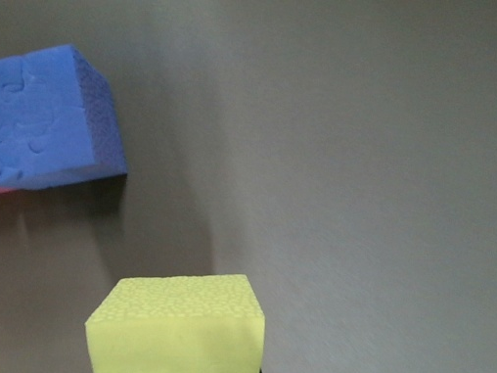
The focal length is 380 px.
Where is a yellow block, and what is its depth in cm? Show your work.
Pixel: (175, 343)
Endpoints: (94, 372), (258, 372)
Size in the image = 258 - 94 = 164 px
Actual size ≈ 5.4 cm
Depth = focal length · actual size / size in the image = 380 · 5.4 / 164 = 12.5 cm
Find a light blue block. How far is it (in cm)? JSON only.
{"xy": [40, 122], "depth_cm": 18.4}
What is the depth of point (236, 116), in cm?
23.5
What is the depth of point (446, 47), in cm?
22.4
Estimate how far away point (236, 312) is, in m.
0.122
